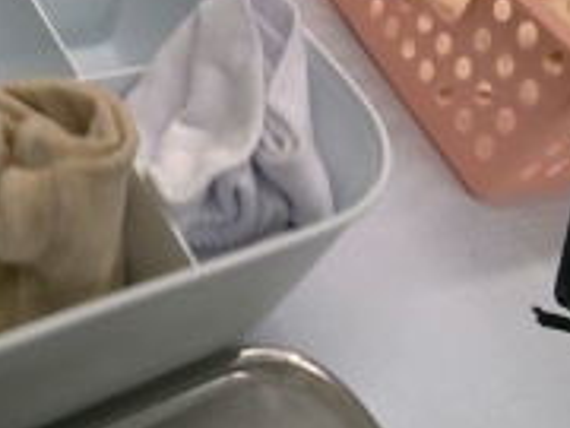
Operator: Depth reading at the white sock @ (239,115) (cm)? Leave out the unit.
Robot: 19.1
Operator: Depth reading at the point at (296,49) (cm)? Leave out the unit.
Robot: 20.2
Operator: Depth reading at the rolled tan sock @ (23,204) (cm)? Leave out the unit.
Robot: 13.5
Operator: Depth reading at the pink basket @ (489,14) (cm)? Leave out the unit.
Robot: 28.6
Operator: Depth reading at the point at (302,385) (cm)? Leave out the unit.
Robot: 22.3
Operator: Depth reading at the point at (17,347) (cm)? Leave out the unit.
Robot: 11.9
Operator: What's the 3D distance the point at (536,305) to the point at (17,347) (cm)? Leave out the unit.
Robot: 22.3
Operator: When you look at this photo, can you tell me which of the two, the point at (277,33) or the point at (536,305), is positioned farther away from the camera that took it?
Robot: point at (536,305)
